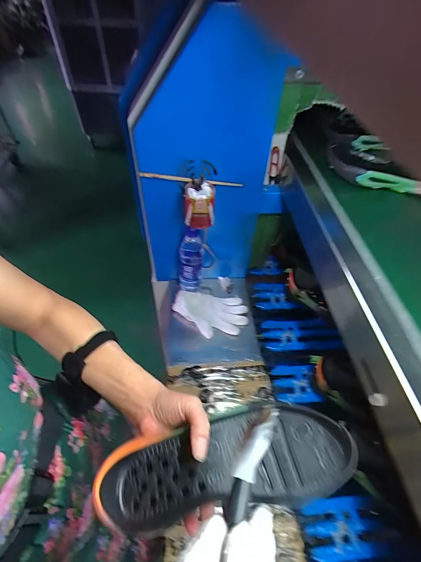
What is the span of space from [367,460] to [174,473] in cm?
42.9

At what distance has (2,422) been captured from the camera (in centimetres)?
22.3

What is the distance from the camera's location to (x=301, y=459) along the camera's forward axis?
30.1 cm

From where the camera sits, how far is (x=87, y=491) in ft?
1.220

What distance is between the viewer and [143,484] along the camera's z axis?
0.300m

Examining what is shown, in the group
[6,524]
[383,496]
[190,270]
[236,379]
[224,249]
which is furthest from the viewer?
[224,249]

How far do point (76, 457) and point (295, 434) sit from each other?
284 millimetres

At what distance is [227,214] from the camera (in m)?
0.792

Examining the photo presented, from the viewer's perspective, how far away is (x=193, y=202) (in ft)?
2.026

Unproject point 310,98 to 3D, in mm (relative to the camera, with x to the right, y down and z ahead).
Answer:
(198, -362, 577)

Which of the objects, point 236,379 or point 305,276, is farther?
point 305,276

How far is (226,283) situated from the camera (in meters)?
0.893

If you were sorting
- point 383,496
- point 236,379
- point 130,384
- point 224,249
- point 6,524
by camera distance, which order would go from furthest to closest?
point 224,249
point 236,379
point 383,496
point 130,384
point 6,524

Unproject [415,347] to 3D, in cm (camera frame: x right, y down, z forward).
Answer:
(24.2, 7.8, 34.4)

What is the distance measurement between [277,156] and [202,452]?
60.1 centimetres

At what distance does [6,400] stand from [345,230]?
0.509m

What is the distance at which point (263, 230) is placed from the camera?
842mm

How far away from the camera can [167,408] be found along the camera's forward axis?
1.099 ft

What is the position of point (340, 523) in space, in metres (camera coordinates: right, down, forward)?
(0.245, 0.457, 0.550)

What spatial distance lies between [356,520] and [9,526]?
0.599 meters

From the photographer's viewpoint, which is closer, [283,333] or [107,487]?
[107,487]

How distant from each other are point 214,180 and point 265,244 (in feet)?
0.990

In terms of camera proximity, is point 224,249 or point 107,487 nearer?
point 107,487
